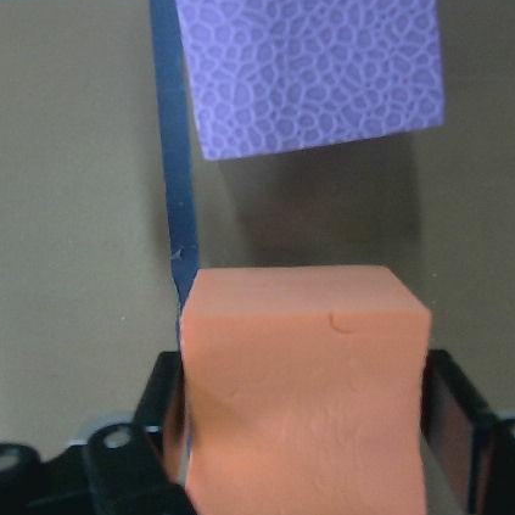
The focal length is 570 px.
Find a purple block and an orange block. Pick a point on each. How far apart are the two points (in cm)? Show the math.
Purple block: pixel (311, 45), depth ≈ 13.1 cm
Orange block: pixel (306, 357), depth ≈ 13.6 cm
Gap in the image plane ≈ 7.3 cm
Depth gap = 13.6 − 13.1 = 0.5 cm
Distance = √(gap in the image plane² + depth gap²) = √(7.3² + 0.5²) = 7.3 cm
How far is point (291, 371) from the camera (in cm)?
13.7
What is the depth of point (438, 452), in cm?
13.7
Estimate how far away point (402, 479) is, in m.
0.14
